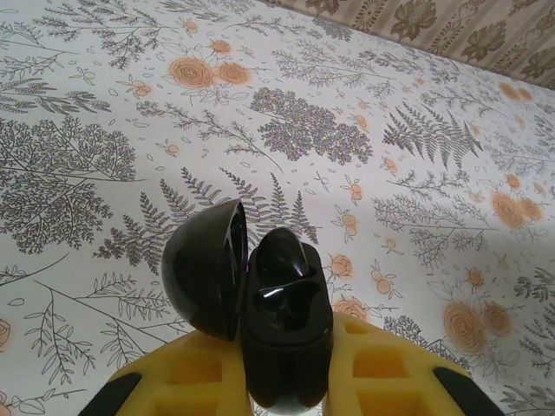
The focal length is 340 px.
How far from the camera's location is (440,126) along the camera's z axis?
41.6cm

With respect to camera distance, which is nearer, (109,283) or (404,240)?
(109,283)

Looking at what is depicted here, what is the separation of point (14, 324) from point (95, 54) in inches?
8.85

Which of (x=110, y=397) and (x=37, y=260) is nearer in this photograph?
(x=110, y=397)

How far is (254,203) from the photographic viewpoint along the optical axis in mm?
269

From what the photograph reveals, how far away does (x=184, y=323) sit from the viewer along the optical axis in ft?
0.683

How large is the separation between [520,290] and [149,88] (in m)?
0.391

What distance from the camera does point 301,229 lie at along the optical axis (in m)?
0.271

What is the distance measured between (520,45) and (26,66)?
2.256 ft

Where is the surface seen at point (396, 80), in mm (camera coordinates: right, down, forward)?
(150, -166, 434)

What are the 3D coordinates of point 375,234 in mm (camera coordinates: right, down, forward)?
(82, 23, 295)

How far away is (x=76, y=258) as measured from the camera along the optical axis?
0.205m

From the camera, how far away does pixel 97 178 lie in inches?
9.25

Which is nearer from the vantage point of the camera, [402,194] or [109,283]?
[109,283]

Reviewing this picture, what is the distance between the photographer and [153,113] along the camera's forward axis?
0.278m

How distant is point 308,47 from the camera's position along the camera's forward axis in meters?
0.403

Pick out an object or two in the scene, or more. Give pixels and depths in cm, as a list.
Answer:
- charging case (286, 303): 7.9 cm

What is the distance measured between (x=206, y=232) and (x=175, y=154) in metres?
0.207
